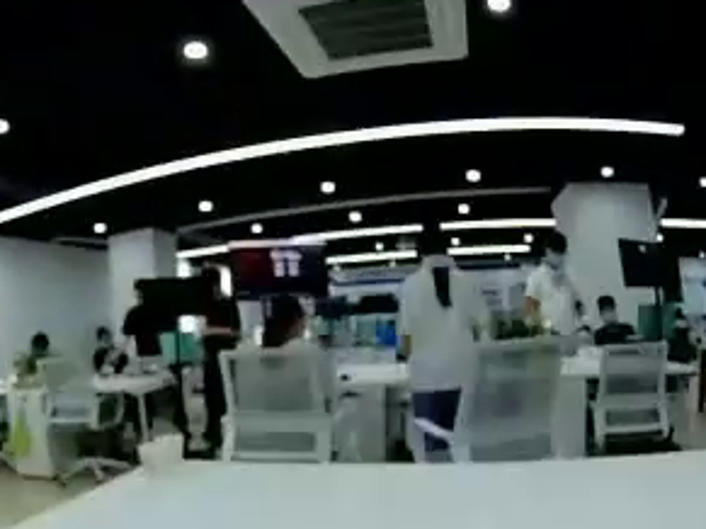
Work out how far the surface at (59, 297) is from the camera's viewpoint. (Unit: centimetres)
The surface at (59, 297) sits about 565.2 centimetres away.

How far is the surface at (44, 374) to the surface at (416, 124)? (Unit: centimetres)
roughly 352.2 centimetres

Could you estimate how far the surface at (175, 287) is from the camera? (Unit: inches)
It's roughly 163.7 inches from the lens.

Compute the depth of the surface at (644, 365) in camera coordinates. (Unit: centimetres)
Roughly 268.0 centimetres.

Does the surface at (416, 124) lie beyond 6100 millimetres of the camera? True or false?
false

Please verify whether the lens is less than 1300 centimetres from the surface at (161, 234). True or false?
true

